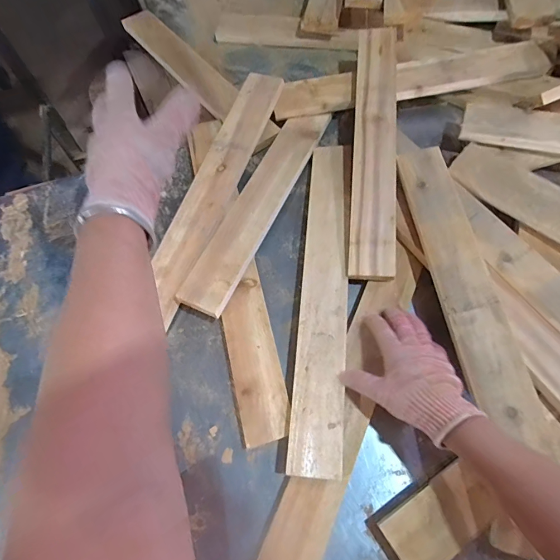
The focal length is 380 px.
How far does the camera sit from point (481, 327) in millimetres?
497

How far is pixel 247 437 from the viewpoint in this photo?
0.50 m

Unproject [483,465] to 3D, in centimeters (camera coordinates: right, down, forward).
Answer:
(19.9, 18.1, 37.2)

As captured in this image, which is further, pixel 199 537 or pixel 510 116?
pixel 510 116

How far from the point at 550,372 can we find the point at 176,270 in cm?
52.9

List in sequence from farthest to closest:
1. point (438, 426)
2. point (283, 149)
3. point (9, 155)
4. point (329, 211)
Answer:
point (9, 155)
point (283, 149)
point (329, 211)
point (438, 426)

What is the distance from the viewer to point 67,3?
207.9cm

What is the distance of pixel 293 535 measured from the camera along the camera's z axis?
0.45 metres

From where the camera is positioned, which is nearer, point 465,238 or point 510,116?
point 465,238

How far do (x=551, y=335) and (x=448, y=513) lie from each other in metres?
0.26

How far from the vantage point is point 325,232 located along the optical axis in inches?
24.10

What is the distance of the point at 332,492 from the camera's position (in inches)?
18.50

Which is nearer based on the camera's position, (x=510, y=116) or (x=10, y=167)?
(x=510, y=116)

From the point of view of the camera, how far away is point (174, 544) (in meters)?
0.20

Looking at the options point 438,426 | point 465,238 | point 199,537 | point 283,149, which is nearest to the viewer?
point 438,426

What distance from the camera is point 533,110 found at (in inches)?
25.70

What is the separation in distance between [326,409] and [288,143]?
0.47 meters

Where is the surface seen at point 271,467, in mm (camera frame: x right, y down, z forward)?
(-11, 247, 501)

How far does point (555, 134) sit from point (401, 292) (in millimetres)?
373

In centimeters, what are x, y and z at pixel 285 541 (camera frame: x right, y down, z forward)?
(0.6, 30.8, 44.9)

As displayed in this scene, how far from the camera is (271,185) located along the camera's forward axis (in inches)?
25.83

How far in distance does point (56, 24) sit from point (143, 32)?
6.038 ft

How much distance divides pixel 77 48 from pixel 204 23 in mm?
1882
